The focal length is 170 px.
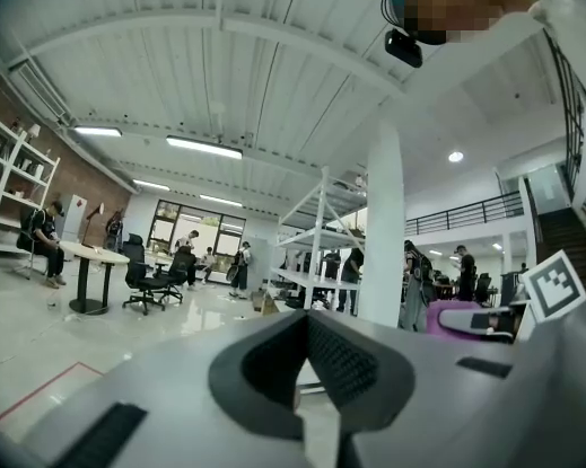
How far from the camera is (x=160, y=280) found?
2.424 m

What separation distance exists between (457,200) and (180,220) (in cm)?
1015.8

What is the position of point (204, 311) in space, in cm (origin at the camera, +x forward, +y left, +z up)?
(279.2, 159.7, -140.6)

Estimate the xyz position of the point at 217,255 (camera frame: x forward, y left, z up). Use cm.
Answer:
(530.2, 244.3, -70.1)

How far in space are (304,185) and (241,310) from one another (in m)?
2.996

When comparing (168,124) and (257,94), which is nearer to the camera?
(257,94)

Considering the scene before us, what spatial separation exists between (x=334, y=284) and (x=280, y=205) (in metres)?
3.728

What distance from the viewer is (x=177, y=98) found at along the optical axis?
5.342ft

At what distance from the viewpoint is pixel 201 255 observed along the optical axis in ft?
16.948

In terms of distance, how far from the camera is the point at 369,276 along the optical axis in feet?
3.936

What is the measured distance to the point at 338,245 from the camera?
194.0 cm

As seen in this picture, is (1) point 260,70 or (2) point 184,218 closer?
(1) point 260,70

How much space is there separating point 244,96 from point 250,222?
421.5cm

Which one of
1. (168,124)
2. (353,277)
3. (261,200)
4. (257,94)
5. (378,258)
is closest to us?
(378,258)

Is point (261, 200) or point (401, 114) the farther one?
point (261, 200)

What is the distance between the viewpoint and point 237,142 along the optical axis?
8.220 feet

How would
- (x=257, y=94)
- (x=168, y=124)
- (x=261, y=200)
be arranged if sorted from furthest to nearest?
(x=261, y=200)
(x=168, y=124)
(x=257, y=94)

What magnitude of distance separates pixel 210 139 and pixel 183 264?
7.945ft

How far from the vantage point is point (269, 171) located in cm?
334.8

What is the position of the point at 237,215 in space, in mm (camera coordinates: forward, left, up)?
(5492, 1828, 586)

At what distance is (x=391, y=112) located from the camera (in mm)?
1272

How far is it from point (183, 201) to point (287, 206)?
11.207 feet

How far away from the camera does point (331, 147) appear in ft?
7.536
